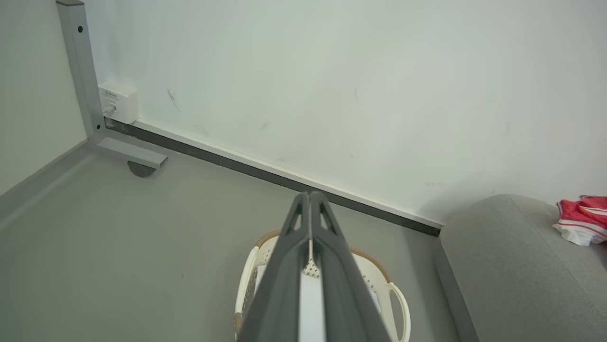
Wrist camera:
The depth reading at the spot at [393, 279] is six hundred sixty-six millimetres.
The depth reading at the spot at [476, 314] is five hundred thirteen millimetres.
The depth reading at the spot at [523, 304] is four hundred thirty-one millimetres.
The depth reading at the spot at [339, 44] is five hundred twenty-seven millimetres.
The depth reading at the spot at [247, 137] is six hundred ninety-eight millimetres.
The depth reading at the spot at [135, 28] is five hundred forty millimetres.
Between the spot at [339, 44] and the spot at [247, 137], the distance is three hundred fifty-four millimetres.
